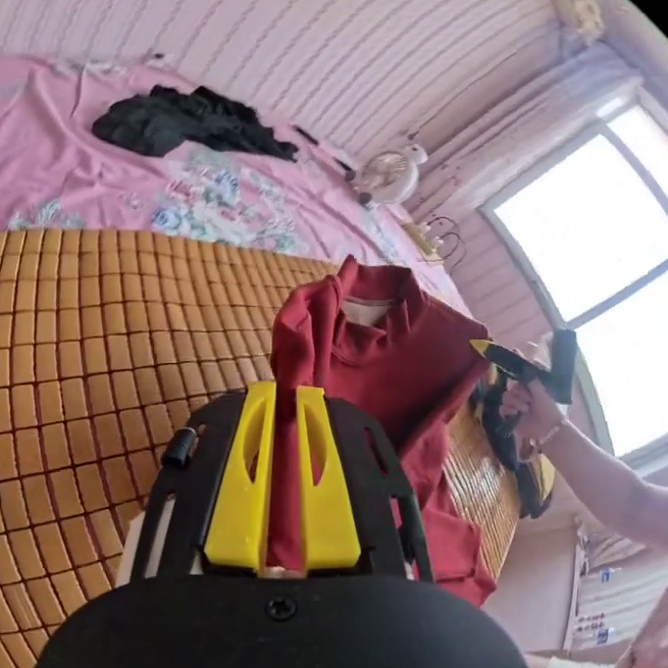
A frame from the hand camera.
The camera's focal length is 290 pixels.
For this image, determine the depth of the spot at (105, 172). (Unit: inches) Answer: 13
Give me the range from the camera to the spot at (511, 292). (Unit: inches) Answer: 70
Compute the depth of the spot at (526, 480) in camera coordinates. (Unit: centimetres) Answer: 80
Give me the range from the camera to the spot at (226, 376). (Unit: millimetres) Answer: 316
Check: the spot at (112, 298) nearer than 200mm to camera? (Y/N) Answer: N
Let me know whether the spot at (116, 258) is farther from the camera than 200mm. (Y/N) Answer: Y
